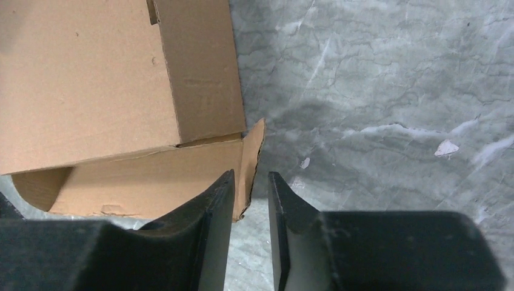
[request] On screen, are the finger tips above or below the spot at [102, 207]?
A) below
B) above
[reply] B
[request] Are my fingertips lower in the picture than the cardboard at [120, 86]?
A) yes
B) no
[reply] A
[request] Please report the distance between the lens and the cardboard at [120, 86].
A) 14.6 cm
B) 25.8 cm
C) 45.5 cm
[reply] A
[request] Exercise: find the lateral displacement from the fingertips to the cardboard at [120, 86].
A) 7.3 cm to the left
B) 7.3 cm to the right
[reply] A
